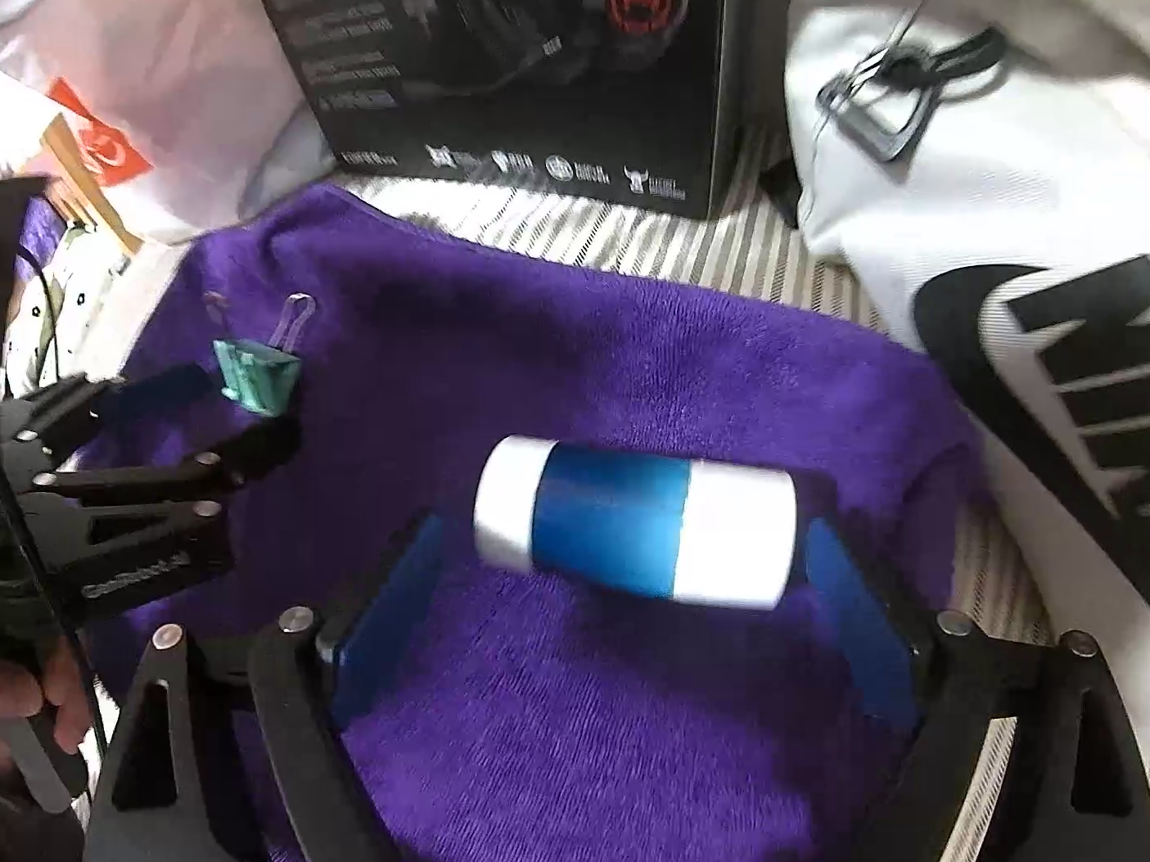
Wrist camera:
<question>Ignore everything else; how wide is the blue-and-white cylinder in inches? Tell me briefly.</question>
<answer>The width of the blue-and-white cylinder is 1.3 inches.</answer>
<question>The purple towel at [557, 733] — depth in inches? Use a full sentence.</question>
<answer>Judging by eye, the purple towel at [557, 733] is 4.5 inches from the camera.</answer>
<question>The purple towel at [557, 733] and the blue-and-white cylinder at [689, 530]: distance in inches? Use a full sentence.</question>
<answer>The straight-line distance between the purple towel at [557, 733] and the blue-and-white cylinder at [689, 530] is 2.9 inches.</answer>
